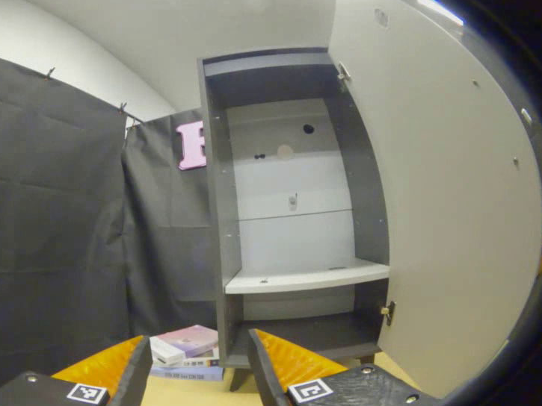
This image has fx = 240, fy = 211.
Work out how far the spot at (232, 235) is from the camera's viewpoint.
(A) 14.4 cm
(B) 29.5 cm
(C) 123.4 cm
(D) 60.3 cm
D
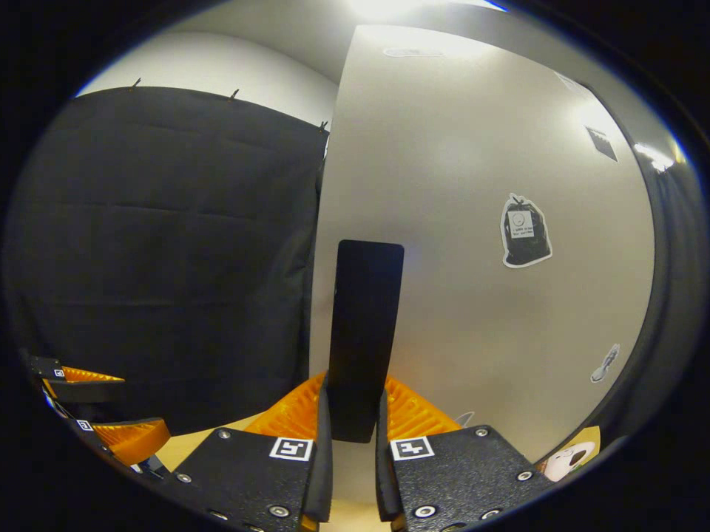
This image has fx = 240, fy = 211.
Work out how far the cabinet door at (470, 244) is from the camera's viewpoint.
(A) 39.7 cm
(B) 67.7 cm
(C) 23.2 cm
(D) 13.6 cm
D
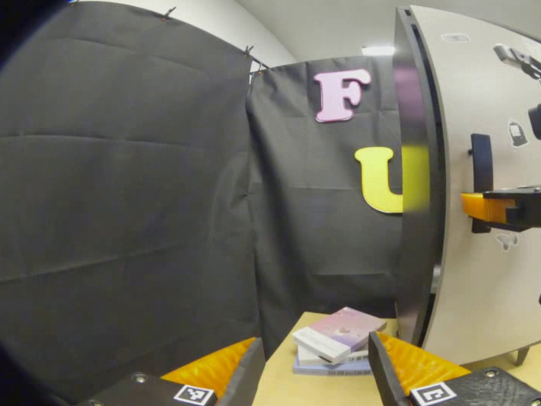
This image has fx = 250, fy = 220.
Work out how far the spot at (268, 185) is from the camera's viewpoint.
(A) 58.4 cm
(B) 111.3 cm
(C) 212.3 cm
B
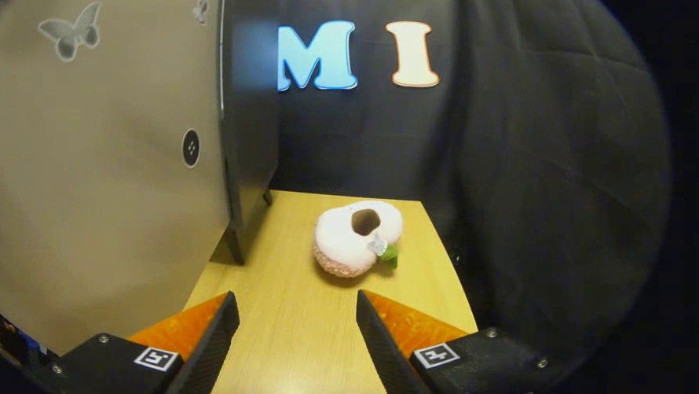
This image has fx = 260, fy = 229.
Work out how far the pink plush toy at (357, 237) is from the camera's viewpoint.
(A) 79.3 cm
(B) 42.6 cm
B
